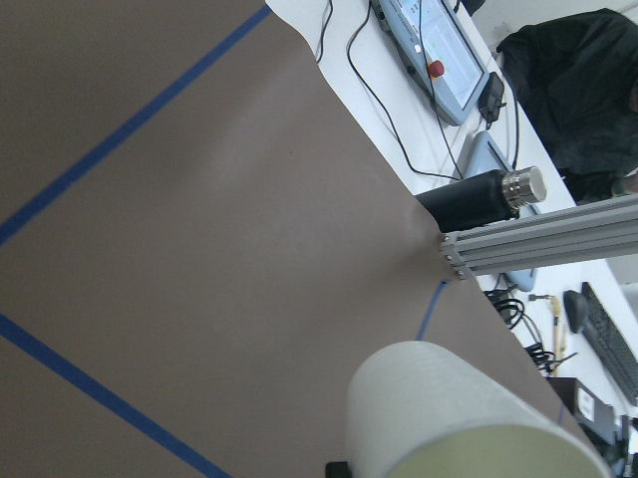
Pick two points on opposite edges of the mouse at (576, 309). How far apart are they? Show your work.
Real size ≈ 9.8 cm
Opposite edges: (573, 291), (581, 330)
Size in the image = √((581 - 573)² + (330 - 291)²) = 40 px
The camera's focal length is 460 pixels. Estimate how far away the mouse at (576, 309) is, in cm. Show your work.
Distance = focal length × real size / size in the image = 460 × 9.8 / 40 = 112.7 cm
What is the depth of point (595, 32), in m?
1.340
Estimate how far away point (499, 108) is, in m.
1.046
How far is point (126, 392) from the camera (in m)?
0.332
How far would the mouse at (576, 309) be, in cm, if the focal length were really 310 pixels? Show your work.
Distance = focal length × real size / size in the image = 310 × 9.8 / 40 = 76.0 cm
